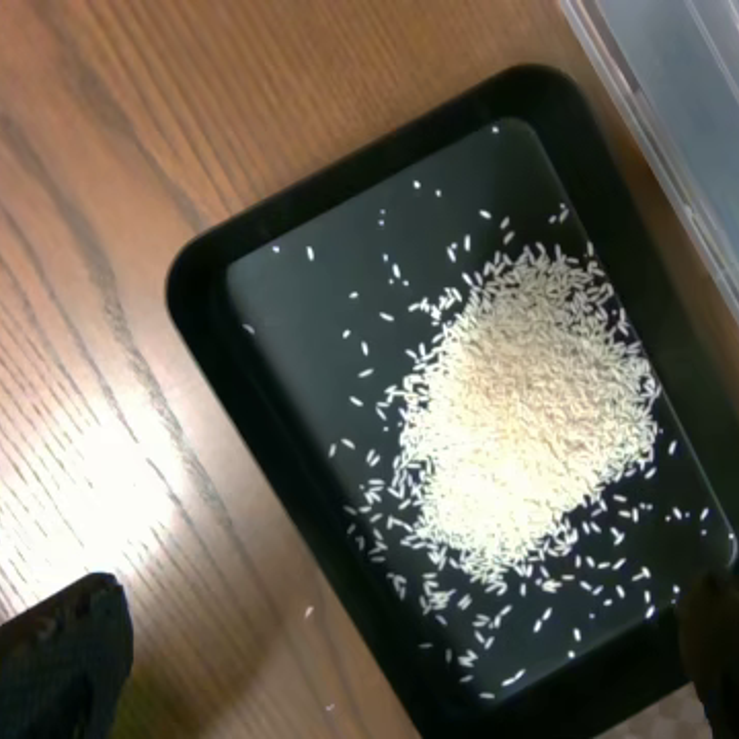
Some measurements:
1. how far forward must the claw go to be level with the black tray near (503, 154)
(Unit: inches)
9.5
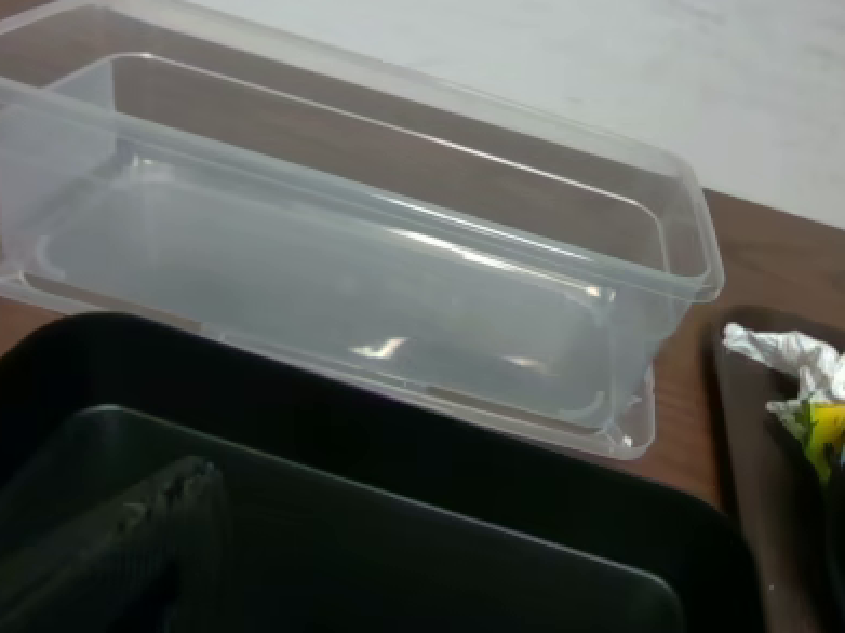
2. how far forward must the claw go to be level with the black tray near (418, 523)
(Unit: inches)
4.8
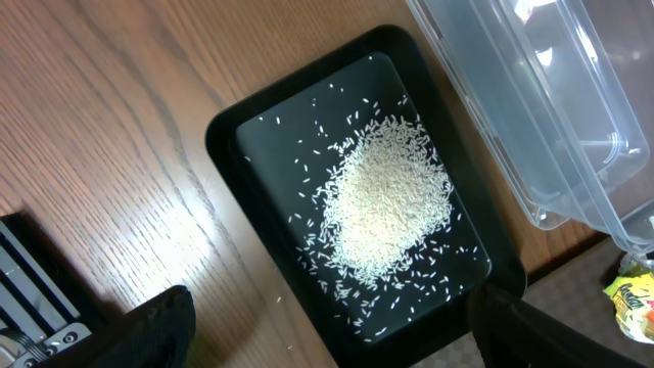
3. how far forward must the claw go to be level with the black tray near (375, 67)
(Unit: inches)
9.6
